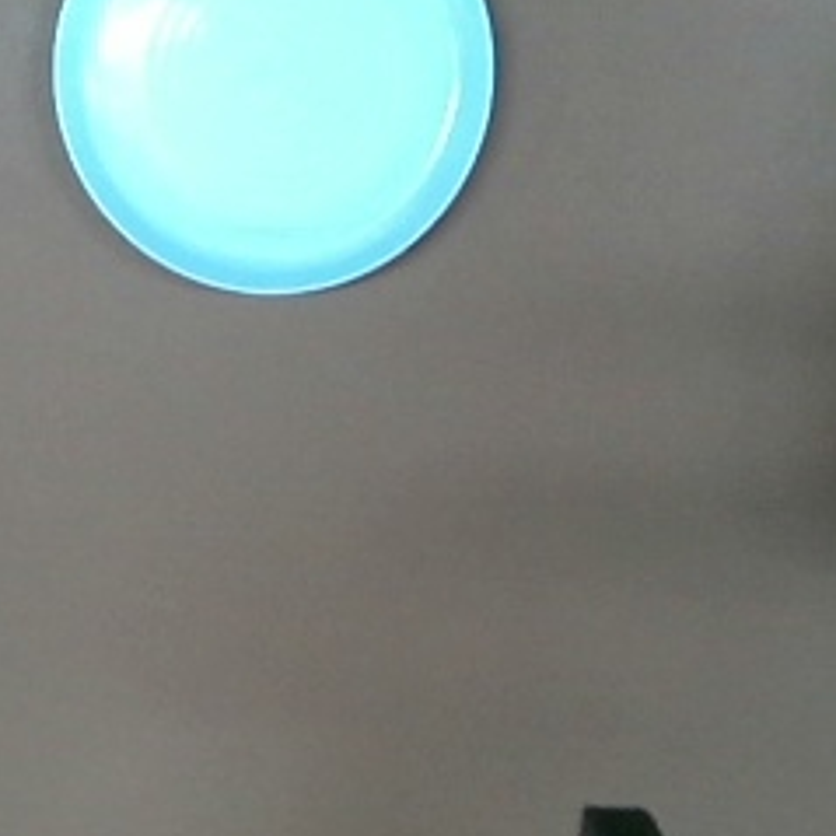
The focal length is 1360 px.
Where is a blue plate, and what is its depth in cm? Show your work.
Pixel: (271, 26)
Endpoints: (57, 69), (491, 69)
Span in pixels = 491 − 57 = 434 px
Actual span ≈ 18.3 cm
Depth = focal length × actual span ÷ span in pixels = 1360 × 18.3 ÷ 434 = 57.3 cm
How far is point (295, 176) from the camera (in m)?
0.589
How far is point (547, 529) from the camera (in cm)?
61.8
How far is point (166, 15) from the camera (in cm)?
57.8
